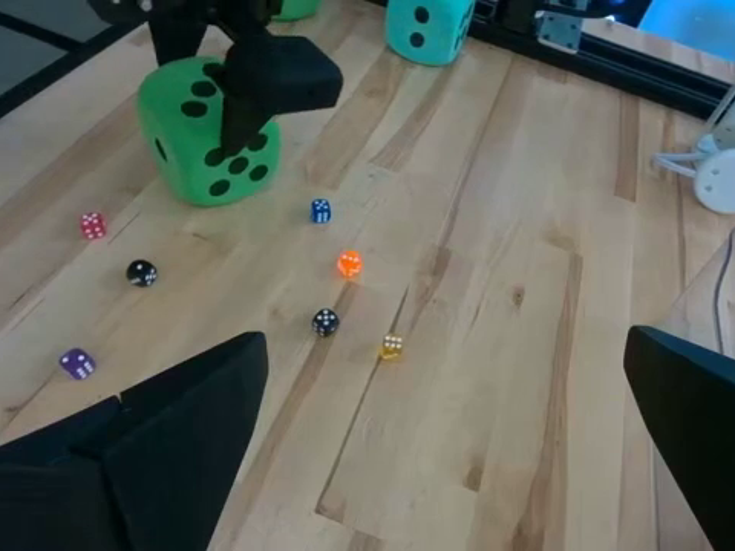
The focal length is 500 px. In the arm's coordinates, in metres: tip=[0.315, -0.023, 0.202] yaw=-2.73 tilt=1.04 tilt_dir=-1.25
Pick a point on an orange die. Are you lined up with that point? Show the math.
Orange die: pixel (349, 260)
Where the gripper would land if lowered straight down: (370, 544)
Error right in the picture: about -0.028 m
Error up in the picture: about 0.184 m
Picture right, in the arm's axes = (cos(yaw), sin(yaw)) = (cos(-2.73), sin(-2.73)) = (-0.916, -0.400)
Picture up, in the arm's axes = (-sin(yaw), cos(yaw)) = (0.400, -0.916)
Move = error right * picture right + error up * picture up = -0.028 * (-0.916, -0.400) + 0.184 * (0.400, -0.916) = (0.099, -0.157) m
Goal = tip + move = (0.315, -0.023) + (0.099, -0.157) = (0.414, -0.180) m
Length of the move = sqrt(0.099^2 + (-0.157)^2) = 0.186 m
Lined up (within 0.02 m)? 0.186 >= 0.02, so no
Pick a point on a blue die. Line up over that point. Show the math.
Blue die: pixel (319, 205)
Where the gripper would land if lowered straight down: (370, 544)
Error right in the picture: about -0.056 m
Error up in the picture: about 0.234 m
Picture right, in the arm's axes = (cos(yaw), sin(yaw)) = (cos(-2.73), sin(-2.73)) = (-0.916, -0.400)
Picture up, in the arm's axes = (-sin(yaw), cos(yaw)) = (0.400, -0.916)
Move = error right * picture right + error up * picture up = -0.056 * (-0.916, -0.400) + 0.234 * (0.400, -0.916) = (0.145, -0.192) m
Goal = tip + move = (0.315, -0.023) + (0.145, -0.192) = (0.460, -0.215) m
Length of the move = sqrt(0.145^2 + (-0.192)^2) = 0.241 m
Already lined up (within 0.02 m)? 0.241 >= 0.02, so no
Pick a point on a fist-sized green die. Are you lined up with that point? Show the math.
Fist-sized green die: pixel (210, 178)
Where the gripper would land if lowered straight down: (370, 544)
Error right in the picture: about -0.133 m
Error up in the picture: about 0.222 m
Picture right, in the arm's axes = (cos(yaw), sin(yaw)) = (cos(-2.73), sin(-2.73)) = (-0.916, -0.400)
Picture up, in the arm's axes = (-sin(yaw), cos(yaw)) = (0.400, -0.916)
Move = error right * picture right + error up * picture up = -0.133 * (-0.916, -0.400) + 0.222 * (0.400, -0.916) = (0.211, -0.150) m
Goal = tip + move = (0.315, -0.023) + (0.211, -0.150) = (0.526, -0.173) m
Length of the move = sqrt(0.211^2 + (-0.150)^2) = 0.259 m
Lined up (within 0.02 m)? 0.259 >= 0.02, so no
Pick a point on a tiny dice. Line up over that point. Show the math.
Tiny dice: pixel (92, 221)
Where the gripper would land if lowered straight down: (370, 544)
Error right in the picture: about -0.209 m
Error up in the picture: about 0.191 m
Picture right, in the arm's axes = (cos(yaw), sin(yaw)) = (cos(-2.73), sin(-2.73)) = (-0.916, -0.400)
Picture up, in the arm's axes = (-sin(yaw), cos(yaw)) = (0.400, -0.916)
Move = error right * picture right + error up * picture up = -0.209 * (-0.916, -0.400) + 0.191 * (0.400, -0.916) = (0.268, -0.091) m
Goal = tip + move = (0.315, -0.023) + (0.268, -0.091) = (0.583, -0.114) m
Length of the move = sqrt(0.268^2 + (-0.091)^2) = 0.283 m
Already lined up (within 0.02 m)? 0.283 >= 0.02, so no
